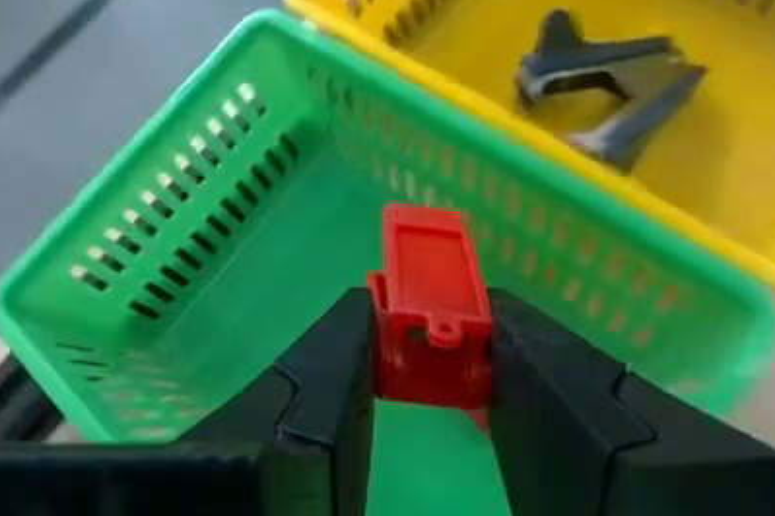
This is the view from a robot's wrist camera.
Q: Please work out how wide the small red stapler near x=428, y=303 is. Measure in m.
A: 0.02
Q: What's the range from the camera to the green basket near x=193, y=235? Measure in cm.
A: 20
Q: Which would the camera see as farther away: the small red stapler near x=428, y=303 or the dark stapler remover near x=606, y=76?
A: dark stapler remover
